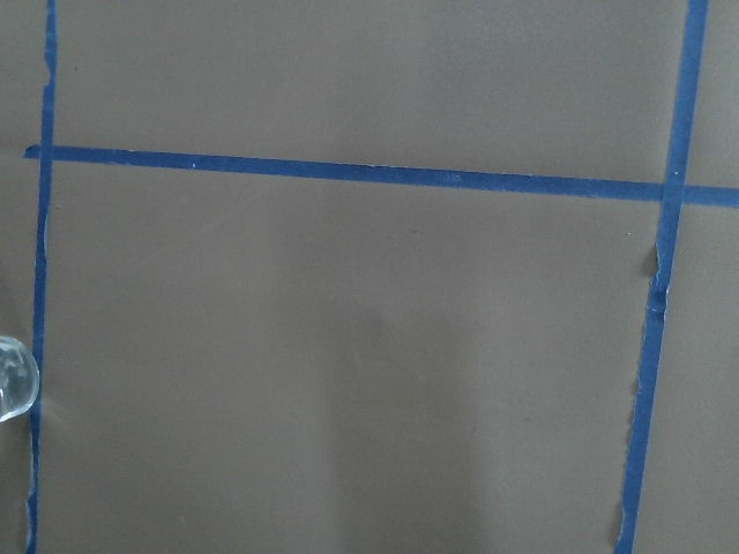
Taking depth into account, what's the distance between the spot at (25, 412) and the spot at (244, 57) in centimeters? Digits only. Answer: 29.8
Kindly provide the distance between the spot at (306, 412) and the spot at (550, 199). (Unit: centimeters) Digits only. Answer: 20.0
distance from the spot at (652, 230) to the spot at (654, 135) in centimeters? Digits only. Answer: 5.2
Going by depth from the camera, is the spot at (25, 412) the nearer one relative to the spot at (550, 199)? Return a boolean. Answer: false
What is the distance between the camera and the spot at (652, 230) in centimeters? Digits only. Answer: 29.8
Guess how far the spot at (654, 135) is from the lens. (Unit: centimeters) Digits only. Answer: 29.5
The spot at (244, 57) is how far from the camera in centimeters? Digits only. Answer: 33.8
